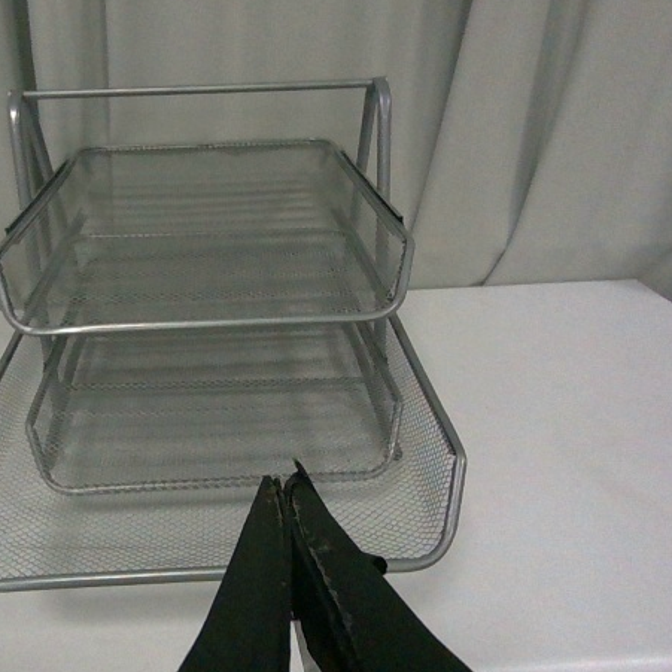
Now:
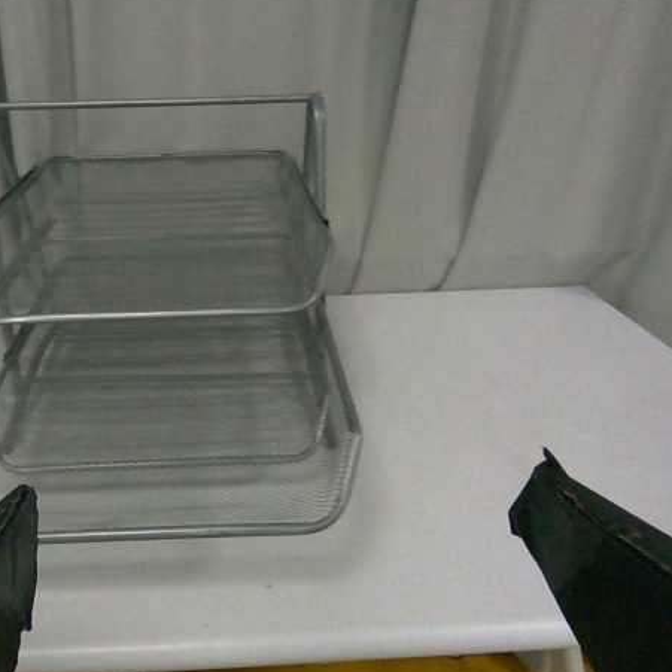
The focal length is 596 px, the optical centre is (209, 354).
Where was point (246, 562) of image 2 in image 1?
hidden
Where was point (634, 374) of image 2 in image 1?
out of view
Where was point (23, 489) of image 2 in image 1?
on the gripper
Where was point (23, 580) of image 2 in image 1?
on the gripper
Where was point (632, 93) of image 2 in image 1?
out of view
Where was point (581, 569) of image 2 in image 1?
on the gripper
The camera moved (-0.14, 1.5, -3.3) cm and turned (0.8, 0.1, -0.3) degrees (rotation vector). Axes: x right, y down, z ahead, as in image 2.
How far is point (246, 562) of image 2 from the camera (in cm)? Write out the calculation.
Same point in image 1: hidden, so can't triangulate
Depth ~ 41.1 cm
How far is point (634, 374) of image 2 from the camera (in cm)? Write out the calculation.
Same point in image 1: out of view, so can't triangulate
Depth ~ 60.3 cm
